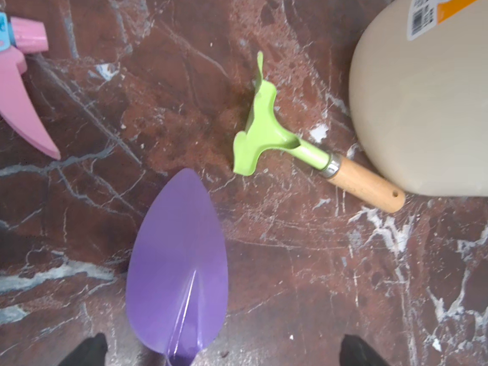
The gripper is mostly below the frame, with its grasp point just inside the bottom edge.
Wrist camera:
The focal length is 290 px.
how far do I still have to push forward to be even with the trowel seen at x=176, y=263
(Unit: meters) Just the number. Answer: 0.064
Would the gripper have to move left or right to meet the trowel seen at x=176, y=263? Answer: left
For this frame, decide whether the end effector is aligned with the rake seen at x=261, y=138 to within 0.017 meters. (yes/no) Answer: no
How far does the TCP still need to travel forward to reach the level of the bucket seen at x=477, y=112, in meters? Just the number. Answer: 0.111
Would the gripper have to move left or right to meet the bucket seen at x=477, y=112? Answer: right
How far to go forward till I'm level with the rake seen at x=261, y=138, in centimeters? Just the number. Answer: 14.2
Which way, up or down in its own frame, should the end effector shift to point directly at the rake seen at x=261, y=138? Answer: up
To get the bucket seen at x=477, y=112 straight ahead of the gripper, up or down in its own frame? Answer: up
